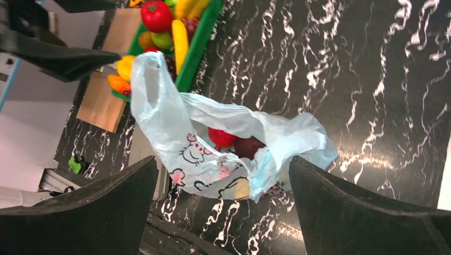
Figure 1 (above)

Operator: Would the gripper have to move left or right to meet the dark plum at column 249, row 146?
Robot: Right
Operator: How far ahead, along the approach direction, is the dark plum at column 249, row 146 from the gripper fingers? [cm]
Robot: 19.1 centimeters
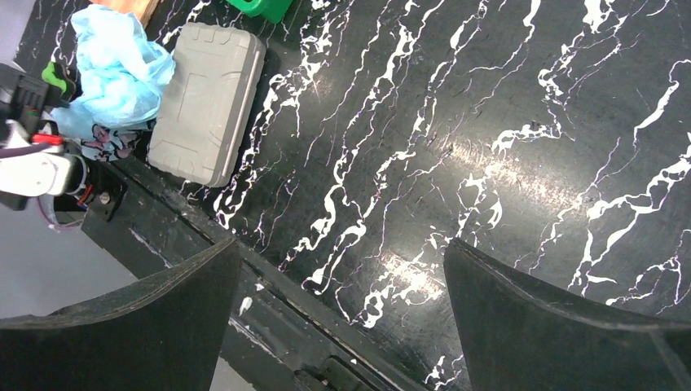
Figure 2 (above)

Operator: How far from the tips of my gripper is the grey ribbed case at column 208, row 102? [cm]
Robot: 36.6 centimeters
